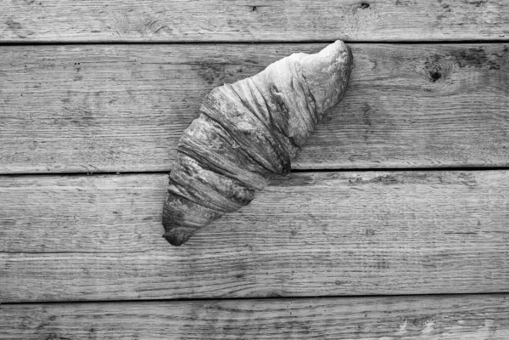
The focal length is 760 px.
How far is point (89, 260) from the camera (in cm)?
50.1
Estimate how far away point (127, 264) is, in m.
0.50
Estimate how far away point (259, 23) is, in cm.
49.4
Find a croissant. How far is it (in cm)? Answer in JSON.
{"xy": [249, 137], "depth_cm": 45.8}
